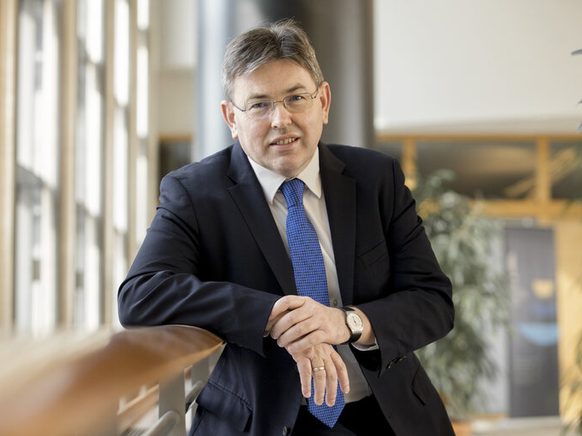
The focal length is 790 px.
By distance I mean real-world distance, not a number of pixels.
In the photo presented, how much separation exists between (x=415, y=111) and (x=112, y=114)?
3802 mm

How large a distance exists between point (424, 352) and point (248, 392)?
17.8 ft

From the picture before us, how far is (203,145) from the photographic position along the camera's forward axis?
11.5 feet

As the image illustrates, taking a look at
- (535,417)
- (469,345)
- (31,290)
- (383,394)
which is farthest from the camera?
(535,417)

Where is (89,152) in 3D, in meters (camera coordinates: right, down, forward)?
(-2.03, -0.66, 7.93)

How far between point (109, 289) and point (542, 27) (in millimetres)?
6089

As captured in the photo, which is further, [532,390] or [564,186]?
[564,186]

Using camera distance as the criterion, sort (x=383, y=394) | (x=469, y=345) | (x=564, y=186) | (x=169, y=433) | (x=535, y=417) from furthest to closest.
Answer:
1. (x=564, y=186)
2. (x=535, y=417)
3. (x=469, y=345)
4. (x=383, y=394)
5. (x=169, y=433)

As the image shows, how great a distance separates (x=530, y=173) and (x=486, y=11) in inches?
95.9

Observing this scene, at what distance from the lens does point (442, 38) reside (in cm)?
985

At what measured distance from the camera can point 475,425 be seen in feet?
30.1

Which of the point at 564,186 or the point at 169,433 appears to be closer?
the point at 169,433

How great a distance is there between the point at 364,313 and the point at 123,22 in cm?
859

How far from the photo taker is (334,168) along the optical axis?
74.8 inches

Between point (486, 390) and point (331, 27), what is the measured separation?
22.8 feet

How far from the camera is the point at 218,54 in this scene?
139 inches

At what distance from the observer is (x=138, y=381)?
2.28ft

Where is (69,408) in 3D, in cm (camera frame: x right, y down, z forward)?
(-14, 12, 50)

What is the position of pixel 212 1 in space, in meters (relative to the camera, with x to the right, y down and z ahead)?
(-0.35, -0.98, 3.54)

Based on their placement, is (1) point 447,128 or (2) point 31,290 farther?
(1) point 447,128

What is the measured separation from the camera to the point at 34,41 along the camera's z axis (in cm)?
595

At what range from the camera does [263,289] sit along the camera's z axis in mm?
1718

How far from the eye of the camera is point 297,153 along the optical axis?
1.82m
